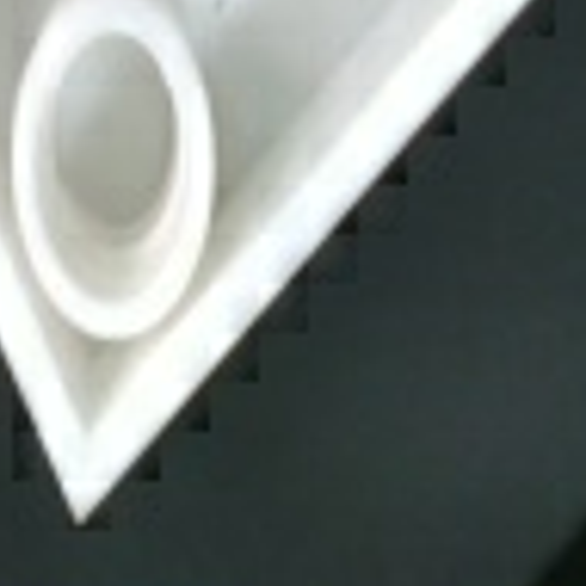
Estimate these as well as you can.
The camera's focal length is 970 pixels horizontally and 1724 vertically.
Q1. How far does the surface at 305,237 sit from the round socket seen at 120,175?
A1. Approximately 3.8 centimetres.

Q2. How far into the scene is the surface at 305,237, counting from the camera?
A2. It's about 17.1 centimetres away.

Q3. depth from camera for the round socket seen at 120,175
A3. Roughly 18.3 centimetres from the viewpoint.

Q4. Camera-to-surface at 496,404 range?
A4. 20.4 centimetres from the camera.

Q5. Estimate how far the surface at 496,404 lies from the surface at 101,169 in the physical scene.
A5. Estimated: 8.4 centimetres.

Q6. Range to the surface at 120,262?
A6. Close to 17.4 centimetres.

